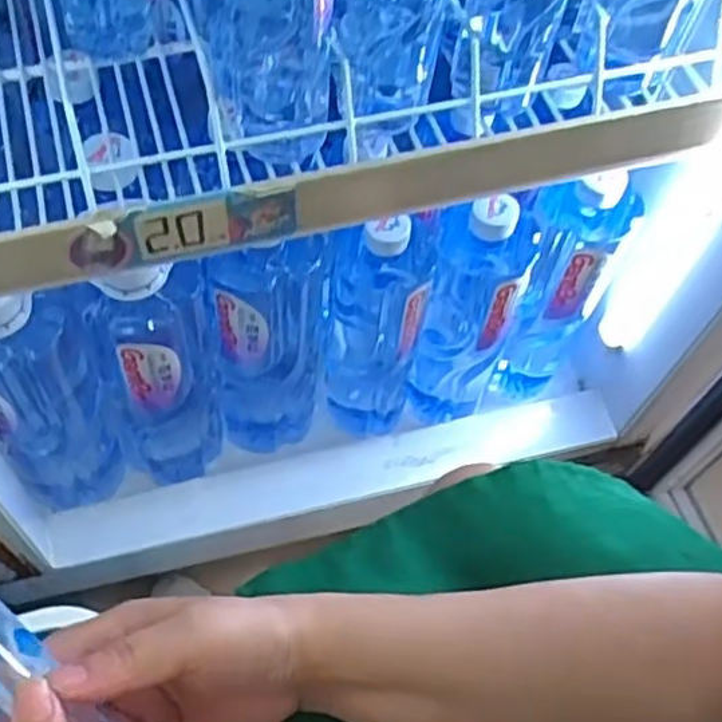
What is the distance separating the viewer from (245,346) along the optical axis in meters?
0.612

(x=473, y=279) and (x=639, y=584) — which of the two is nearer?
(x=639, y=584)

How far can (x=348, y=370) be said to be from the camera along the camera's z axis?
713 mm

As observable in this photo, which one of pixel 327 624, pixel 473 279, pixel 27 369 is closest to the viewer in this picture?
pixel 327 624

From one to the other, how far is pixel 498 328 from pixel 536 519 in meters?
0.259

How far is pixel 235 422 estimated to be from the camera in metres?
0.757

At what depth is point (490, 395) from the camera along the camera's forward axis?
81.9 centimetres

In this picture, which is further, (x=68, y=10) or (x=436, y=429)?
(x=436, y=429)

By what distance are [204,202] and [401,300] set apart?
228 millimetres

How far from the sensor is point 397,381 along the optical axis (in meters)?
0.726

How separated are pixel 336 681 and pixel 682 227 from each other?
47.4 cm

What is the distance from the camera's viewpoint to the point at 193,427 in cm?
70.4

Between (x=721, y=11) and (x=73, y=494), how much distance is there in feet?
1.899

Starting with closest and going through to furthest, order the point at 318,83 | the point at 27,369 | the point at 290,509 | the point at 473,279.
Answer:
the point at 318,83, the point at 27,369, the point at 473,279, the point at 290,509

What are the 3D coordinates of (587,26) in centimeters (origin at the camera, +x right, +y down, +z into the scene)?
(14.0, -21.0, 56.1)

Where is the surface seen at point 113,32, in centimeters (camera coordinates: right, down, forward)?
(-16.8, -22.0, 56.1)

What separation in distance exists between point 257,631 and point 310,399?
1.463 ft

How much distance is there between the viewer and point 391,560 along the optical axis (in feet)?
1.419

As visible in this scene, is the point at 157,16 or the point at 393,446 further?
the point at 393,446

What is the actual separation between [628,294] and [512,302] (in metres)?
0.142

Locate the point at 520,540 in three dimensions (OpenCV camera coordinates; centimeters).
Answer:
(7.9, 9.2, 43.3)

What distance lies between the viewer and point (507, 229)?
1.966ft

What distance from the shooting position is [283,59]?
1.586 ft
